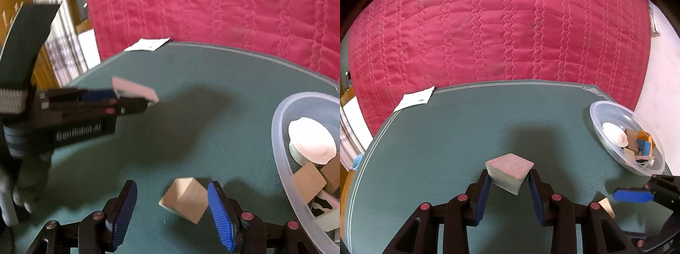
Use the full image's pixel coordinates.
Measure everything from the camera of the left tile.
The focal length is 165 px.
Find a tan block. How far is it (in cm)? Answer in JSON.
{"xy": [184, 200], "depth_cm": 11.9}
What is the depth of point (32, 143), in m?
0.074
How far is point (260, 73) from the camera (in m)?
0.268
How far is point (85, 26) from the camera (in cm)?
125.9
